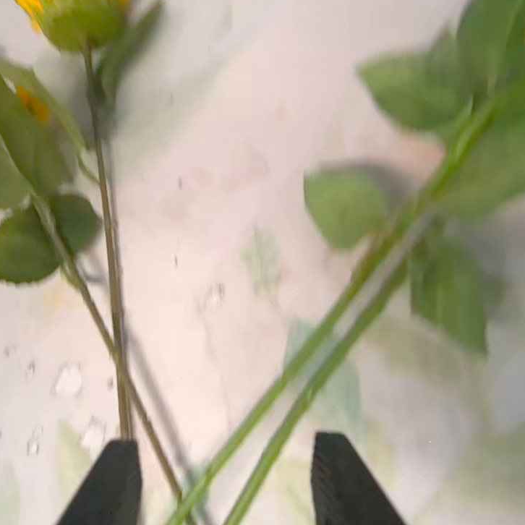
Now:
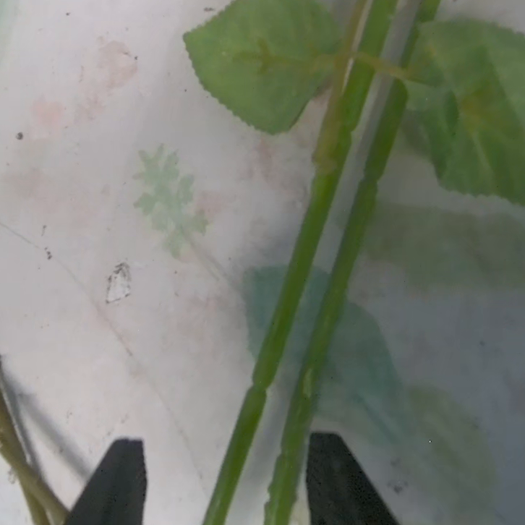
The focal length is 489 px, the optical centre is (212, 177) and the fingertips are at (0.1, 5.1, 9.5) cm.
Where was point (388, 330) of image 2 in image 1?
[364, 382]
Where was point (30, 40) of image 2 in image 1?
[205, 127]
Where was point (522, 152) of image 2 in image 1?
[459, 316]
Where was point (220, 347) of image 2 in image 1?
[265, 355]
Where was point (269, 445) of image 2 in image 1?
[273, 420]
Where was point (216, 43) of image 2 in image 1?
[322, 188]
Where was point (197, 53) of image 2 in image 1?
[309, 187]
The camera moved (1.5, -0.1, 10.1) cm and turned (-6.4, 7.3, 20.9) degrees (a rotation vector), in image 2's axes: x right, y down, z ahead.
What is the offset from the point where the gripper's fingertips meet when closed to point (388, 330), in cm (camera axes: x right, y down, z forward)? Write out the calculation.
In image 1: (364, 382)
Lens distortion: small, but non-square pixels can throw off triangulation
Depth by eye ≈ 11.7 cm
Right of the camera ≈ 4.2 cm
Down from the camera ≈ 3.4 cm
Offset = (right, down, depth) - fingertips = (4.2, 3.4, 11.7) - (0.1, 5.1, 9.5) = (4.1, -1.7, 2.2) cm
Between the fingers? no
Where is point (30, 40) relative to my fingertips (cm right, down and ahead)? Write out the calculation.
In image 1: (205, 127)
Lens distortion: small
Without the rotation = (205, 127) rotated by (6.4, -7.3, -20.9) degrees = (115, 89)
Disparity in x = 115 - 30 = 85 px
Pixels from centre = 115 - 212 = -97 px
Depth = (focal length × move right - pixels from centre × move ahead) / disparity = (489 × 1.5 - (-97) × 10.1) / 85 = (733.5 - (-979.7)) / 85 = 1713.2 / 85 = 20.2 cm
Right of the camera ≈ -7.5 cm
Down from the camera ≈ -5.3 cm
Offset = (right, down, depth) - fingertips = (-7.5, -5.3, 20.2) - (0.1, 5.1, 9.5) = (-7.6, -10.4, 10.7) cm
Between the fingers? no
